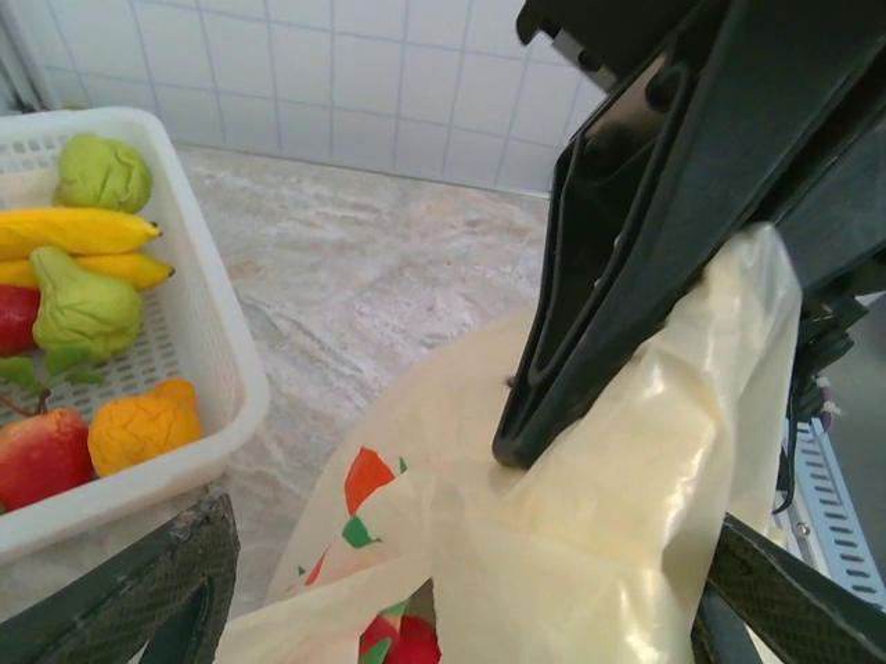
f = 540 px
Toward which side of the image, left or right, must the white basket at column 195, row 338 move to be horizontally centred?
right

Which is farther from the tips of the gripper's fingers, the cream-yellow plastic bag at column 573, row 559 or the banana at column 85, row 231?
banana

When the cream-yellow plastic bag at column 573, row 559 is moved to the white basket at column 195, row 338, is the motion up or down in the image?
up

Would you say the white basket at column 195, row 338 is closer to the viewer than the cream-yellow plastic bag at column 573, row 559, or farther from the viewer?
farther

